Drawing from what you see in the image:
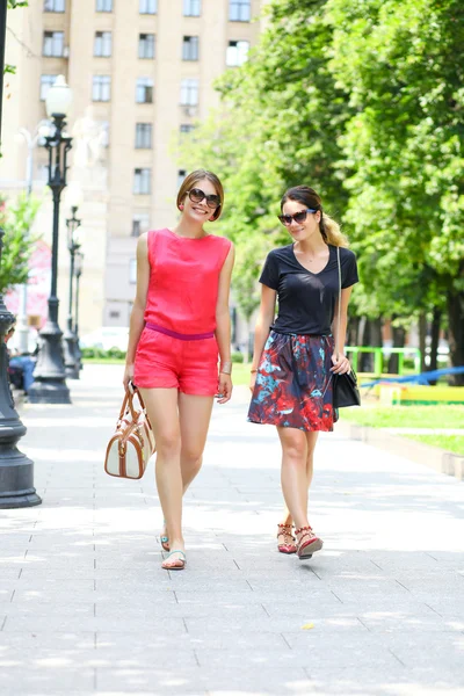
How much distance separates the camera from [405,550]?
8.16 meters

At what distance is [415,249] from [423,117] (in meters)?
3.78

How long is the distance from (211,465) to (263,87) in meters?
20.5

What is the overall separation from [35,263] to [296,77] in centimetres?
4103

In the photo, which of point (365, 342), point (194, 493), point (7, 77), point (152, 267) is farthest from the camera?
point (7, 77)

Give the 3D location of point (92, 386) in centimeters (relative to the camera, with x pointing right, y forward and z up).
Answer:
(-344, 3459, -96)

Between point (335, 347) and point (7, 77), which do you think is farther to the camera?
point (7, 77)

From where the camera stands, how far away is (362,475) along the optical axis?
13.0 metres

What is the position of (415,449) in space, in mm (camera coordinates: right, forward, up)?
(1918, 14680, -1059)

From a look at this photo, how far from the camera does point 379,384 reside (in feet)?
90.3

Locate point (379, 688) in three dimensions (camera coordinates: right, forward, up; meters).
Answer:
(0.50, 4.79, -1.16)

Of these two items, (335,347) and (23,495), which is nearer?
(335,347)

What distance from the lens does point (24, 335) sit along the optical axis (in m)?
52.4

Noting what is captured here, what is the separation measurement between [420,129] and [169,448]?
772 inches

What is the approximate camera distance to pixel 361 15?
27172 mm

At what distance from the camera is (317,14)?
3123 cm

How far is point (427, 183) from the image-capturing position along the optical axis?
2608 cm

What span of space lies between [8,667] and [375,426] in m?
13.6

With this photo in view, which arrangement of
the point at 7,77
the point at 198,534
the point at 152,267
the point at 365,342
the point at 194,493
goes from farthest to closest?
the point at 7,77 → the point at 365,342 → the point at 194,493 → the point at 198,534 → the point at 152,267

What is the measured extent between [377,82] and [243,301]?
44.4 metres

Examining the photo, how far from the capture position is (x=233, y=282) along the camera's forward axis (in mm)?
68500

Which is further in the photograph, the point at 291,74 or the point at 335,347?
the point at 291,74

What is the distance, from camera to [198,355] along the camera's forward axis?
7.22 m
